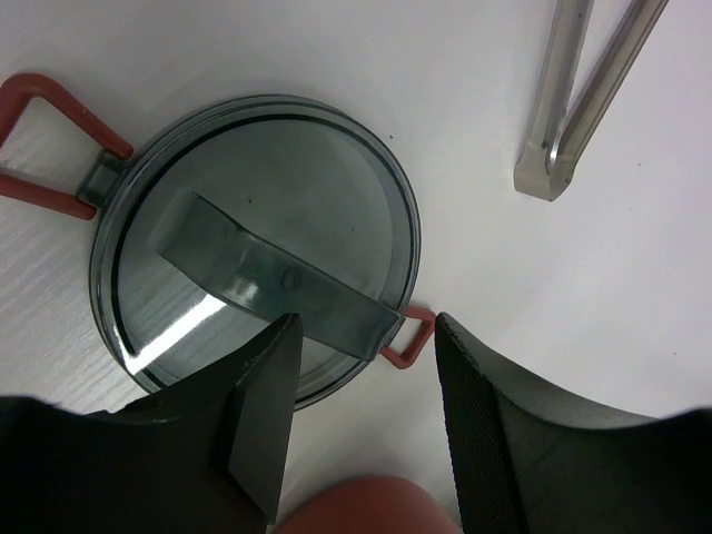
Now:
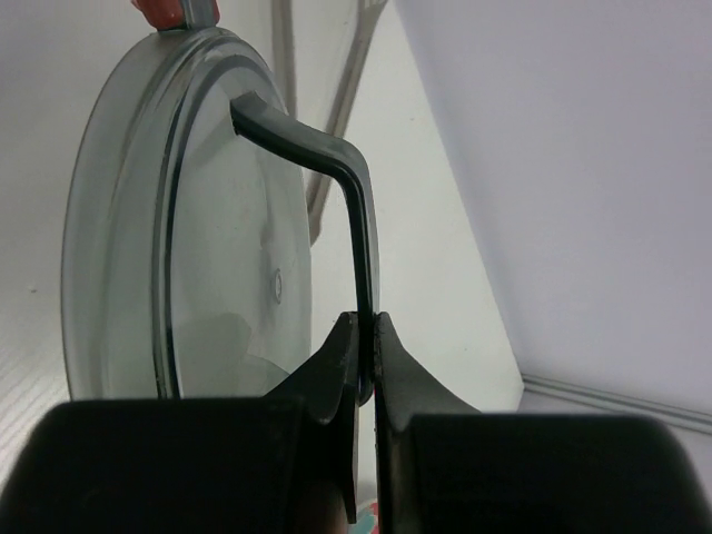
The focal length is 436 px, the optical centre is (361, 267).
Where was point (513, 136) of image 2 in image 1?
out of view
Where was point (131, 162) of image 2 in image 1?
moved
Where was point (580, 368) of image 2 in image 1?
out of view
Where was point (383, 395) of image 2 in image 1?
on the gripper
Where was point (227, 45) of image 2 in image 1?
moved
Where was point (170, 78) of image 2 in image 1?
moved
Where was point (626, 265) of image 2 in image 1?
out of view
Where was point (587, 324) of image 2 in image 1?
out of view
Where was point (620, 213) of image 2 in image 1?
out of view
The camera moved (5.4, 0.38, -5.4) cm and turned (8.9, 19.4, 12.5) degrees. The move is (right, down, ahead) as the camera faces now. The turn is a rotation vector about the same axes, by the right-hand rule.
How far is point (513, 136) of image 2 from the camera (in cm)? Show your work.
In image 1: out of view, so can't triangulate
Depth ≈ 50.8 cm
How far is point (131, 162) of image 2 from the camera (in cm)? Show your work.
In image 1: it moved, so can't triangulate
Depth ≈ 8.8 cm
